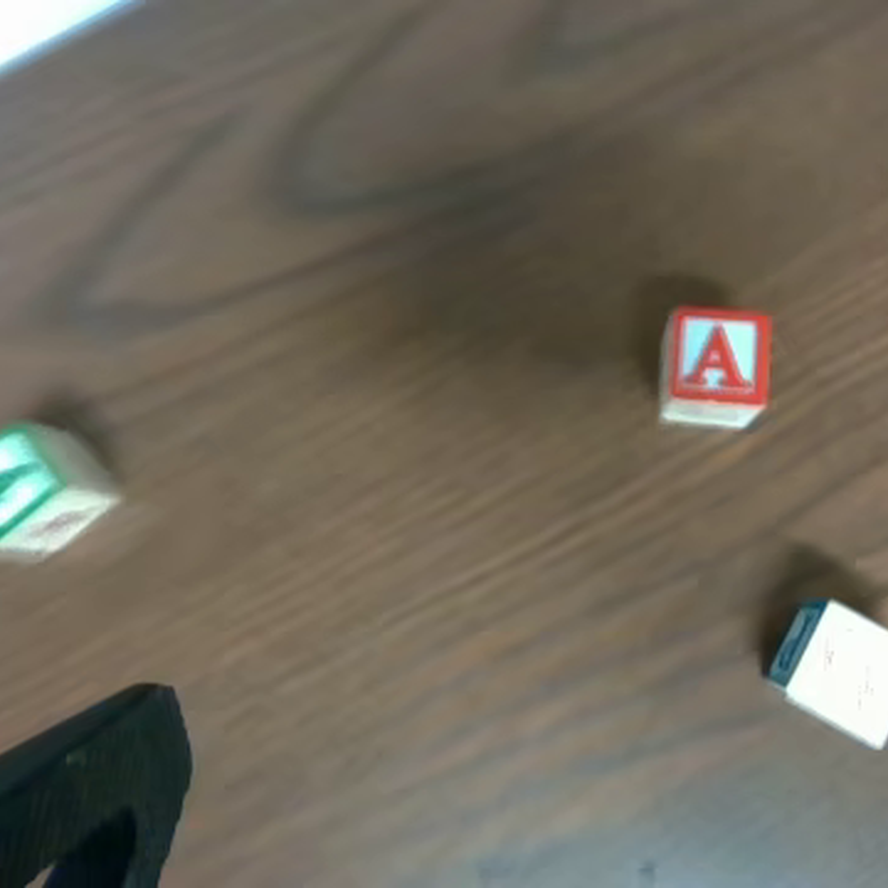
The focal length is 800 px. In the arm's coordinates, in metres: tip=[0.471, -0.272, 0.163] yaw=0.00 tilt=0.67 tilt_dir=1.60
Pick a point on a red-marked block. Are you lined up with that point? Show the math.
Red-marked block: at (719, 341)
Spot straight below the gripper: (552, 660)
Offset right in the image ≈ 0.050 m
Offset up in the image ≈ 0.097 m
Image right, in the arm's axes = (cos(yaw), sin(yaw)) = (cos(0.00), sin(0.00)) = (1.000, 0.000)
Image up, in the arm's axes = (-sin(yaw), cos(yaw)) = (0.000, 1.000)
Move = offset right × image right + offset up × image up = 0.050 × (1.000, 0.000) + 0.097 × (0.000, 1.000) = (0.050, 0.097) m
New position = tip + move = (0.471, -0.272) + (0.050, 0.097) = (0.521, -0.175) m
Distance to move = √(0.050² + 0.097²) = 0.109 m
Lined up (within 0.02 m)? 0.109 ≥ 0.02, so no
